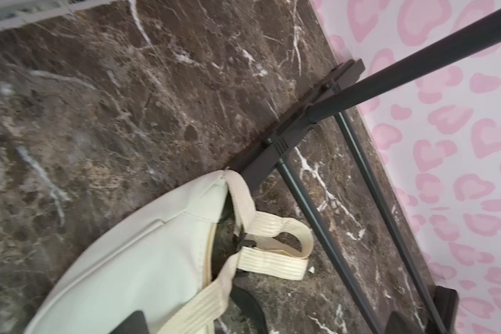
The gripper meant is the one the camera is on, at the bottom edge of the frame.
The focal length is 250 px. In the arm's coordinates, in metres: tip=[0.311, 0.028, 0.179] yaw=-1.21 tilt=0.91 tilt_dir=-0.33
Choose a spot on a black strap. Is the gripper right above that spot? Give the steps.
Black strap: at (242, 298)
Spot straight below the gripper: (153, 275)
Error right in the picture: about 0.101 m
Error up in the picture: about -0.035 m
Picture right, in the arm's axes = (cos(yaw), sin(yaw)) = (cos(-1.21), sin(-1.21)) = (0.353, -0.936)
Picture up, in the arm's axes = (-sin(yaw), cos(yaw)) = (0.936, 0.353)
Move = error right * picture right + error up * picture up = 0.101 * (0.353, -0.936) + (-0.035) * (0.936, 0.353) = (0.003, -0.107) m
Target = tip + move = (0.311, 0.028) + (0.003, -0.107) = (0.314, -0.079) m
Distance to move = sqrt(0.003^2 + (-0.107)^2) = 0.107 m
Lined up (within 0.02 m)? 0.107 >= 0.02, so no
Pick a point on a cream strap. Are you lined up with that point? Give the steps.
Cream strap: at (274, 258)
Spot straight below the gripper: (153, 275)
Error right in the picture: about 0.120 m
Error up in the picture: about 0.006 m
Picture right, in the arm's axes = (cos(yaw), sin(yaw)) = (cos(-1.21), sin(-1.21)) = (0.353, -0.936)
Picture up, in the arm's axes = (-sin(yaw), cos(yaw)) = (0.936, 0.353)
Move = error right * picture right + error up * picture up = 0.120 * (0.353, -0.936) + 0.006 * (0.936, 0.353) = (0.048, -0.110) m
Target = tip + move = (0.311, 0.028) + (0.048, -0.110) = (0.359, -0.082) m
Distance to move = sqrt(0.048^2 + (-0.110)^2) = 0.120 m
Lined up (within 0.02 m)? 0.120 >= 0.02, so no
